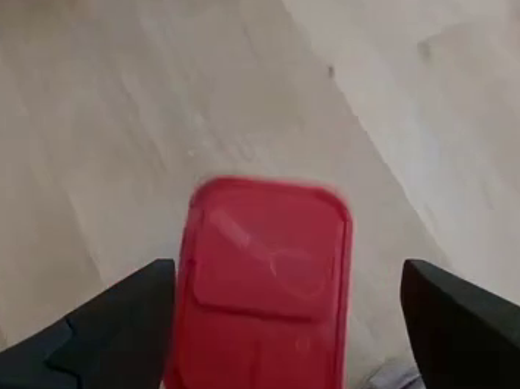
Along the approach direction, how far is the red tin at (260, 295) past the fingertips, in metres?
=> Approx. 0.014 m
